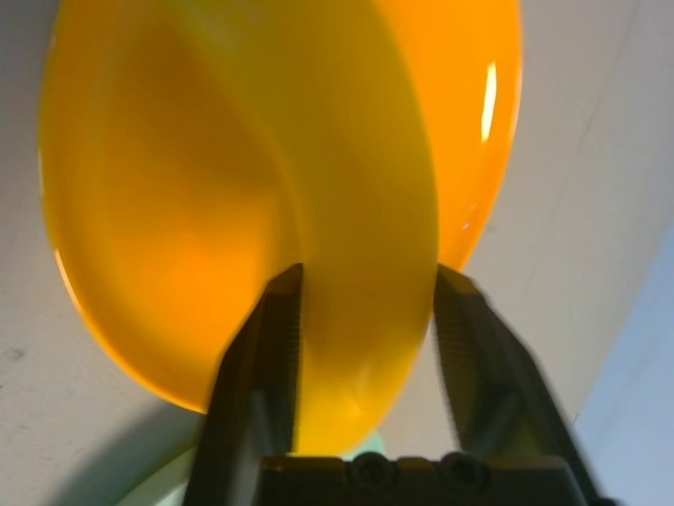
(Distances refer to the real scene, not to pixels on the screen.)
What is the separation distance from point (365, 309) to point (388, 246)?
1.8cm

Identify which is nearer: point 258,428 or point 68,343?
point 258,428

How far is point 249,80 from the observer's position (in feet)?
0.318

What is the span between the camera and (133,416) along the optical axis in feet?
0.505

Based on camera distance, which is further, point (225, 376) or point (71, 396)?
point (71, 396)

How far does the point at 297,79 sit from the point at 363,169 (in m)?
0.025

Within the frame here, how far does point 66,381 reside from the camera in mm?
132

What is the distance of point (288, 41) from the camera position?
0.091 metres

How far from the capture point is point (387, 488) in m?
0.058

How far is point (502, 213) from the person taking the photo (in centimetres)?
25.9

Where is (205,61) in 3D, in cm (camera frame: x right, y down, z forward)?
(-3.1, -4.7, 10.1)

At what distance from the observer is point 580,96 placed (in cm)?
26.2

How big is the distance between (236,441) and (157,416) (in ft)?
0.353

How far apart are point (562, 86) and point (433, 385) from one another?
207mm

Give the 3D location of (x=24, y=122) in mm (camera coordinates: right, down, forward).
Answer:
(-74, -31, 99)

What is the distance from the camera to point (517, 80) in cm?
19.2

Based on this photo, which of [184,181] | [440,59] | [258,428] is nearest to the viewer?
[258,428]

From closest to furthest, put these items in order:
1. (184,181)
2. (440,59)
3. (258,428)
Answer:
(258,428) → (184,181) → (440,59)

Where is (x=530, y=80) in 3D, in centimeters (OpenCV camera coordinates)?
(10.7, -9.2, 22.0)

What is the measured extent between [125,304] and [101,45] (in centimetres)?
6.8

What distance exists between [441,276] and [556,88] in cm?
19.4

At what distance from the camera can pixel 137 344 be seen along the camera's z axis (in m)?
0.127

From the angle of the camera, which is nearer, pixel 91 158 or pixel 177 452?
pixel 91 158
